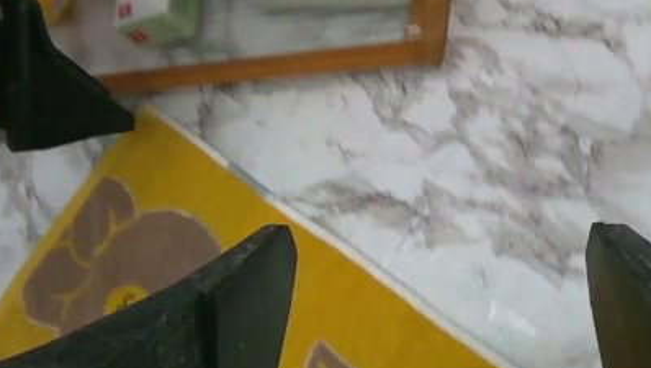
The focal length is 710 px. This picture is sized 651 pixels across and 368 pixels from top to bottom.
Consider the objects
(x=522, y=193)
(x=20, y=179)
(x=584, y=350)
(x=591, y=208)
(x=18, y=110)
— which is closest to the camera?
(x=584, y=350)

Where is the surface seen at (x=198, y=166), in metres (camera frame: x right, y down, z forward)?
(-0.092, -0.014, 0.568)

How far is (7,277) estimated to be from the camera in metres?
0.63

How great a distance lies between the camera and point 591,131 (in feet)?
1.35

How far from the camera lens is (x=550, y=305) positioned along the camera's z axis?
1.286 feet

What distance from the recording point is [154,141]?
0.60 m

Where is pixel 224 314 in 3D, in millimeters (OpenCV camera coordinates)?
(-14, 19, 110)

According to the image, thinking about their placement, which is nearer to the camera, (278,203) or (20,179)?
(278,203)

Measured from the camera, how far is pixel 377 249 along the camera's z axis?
0.46m

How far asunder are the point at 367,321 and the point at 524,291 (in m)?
0.10

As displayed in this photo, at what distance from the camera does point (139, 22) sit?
1.949 ft

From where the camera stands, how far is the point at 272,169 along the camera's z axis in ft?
1.74

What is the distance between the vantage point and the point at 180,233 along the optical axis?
0.55m

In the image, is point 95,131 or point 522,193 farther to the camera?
point 95,131

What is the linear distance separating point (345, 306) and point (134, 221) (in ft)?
0.67

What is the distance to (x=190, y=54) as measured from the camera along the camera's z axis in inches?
24.35

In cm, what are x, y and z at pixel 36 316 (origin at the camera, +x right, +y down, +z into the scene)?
(-21.3, 10.0, 59.7)

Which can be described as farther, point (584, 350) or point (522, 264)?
point (522, 264)

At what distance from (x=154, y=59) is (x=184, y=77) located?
7.7 centimetres

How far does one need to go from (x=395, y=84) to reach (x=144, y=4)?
0.725 ft

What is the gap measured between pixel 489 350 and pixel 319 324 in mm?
115

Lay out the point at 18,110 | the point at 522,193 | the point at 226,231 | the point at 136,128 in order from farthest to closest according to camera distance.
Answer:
the point at 136,128 > the point at 226,231 > the point at 18,110 > the point at 522,193

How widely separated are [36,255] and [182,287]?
553 millimetres
